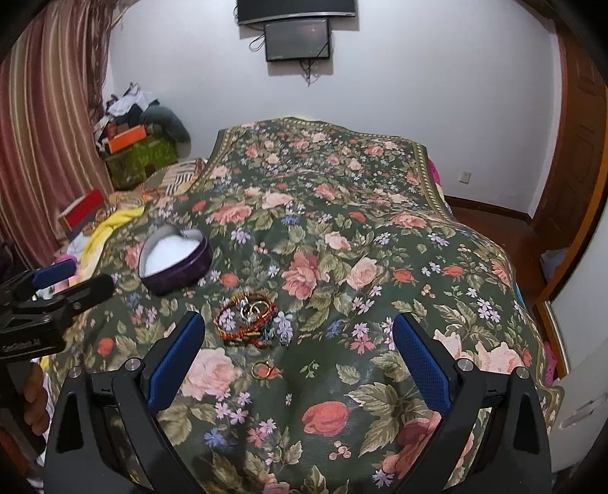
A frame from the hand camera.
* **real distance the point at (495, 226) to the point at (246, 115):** 2026 mm.
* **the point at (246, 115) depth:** 1413 mm.
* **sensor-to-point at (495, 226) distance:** 1319 mm.
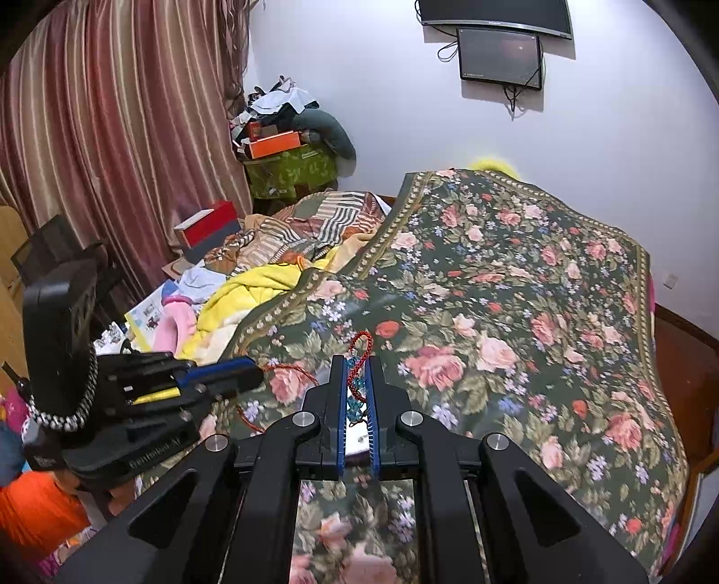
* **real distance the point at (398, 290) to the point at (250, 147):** 1365 mm.
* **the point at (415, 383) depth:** 271 mm.
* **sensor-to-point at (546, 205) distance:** 575 mm.
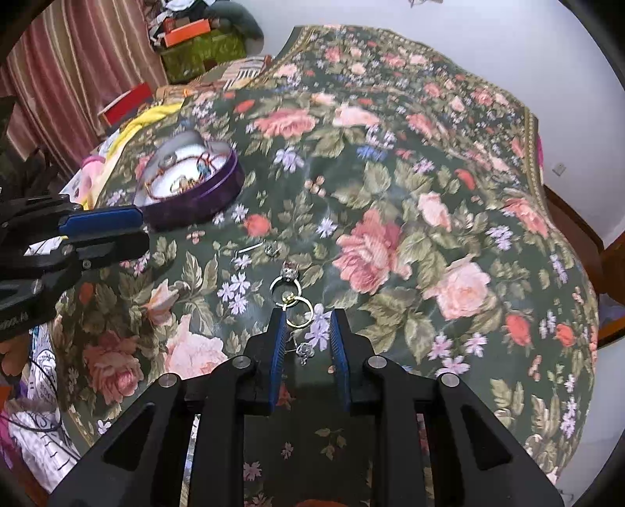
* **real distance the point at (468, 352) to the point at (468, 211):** 126 mm.
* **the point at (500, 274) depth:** 111 mm.
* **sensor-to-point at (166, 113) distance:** 385 mm.
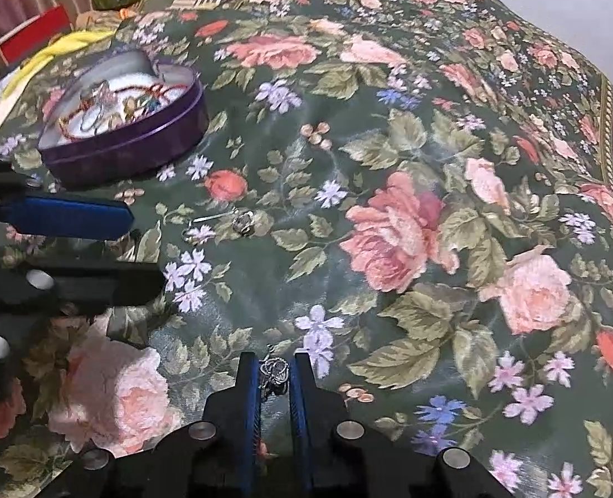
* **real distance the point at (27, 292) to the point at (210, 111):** 158 mm.
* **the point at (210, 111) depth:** 192 mm.
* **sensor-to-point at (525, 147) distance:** 187 mm.
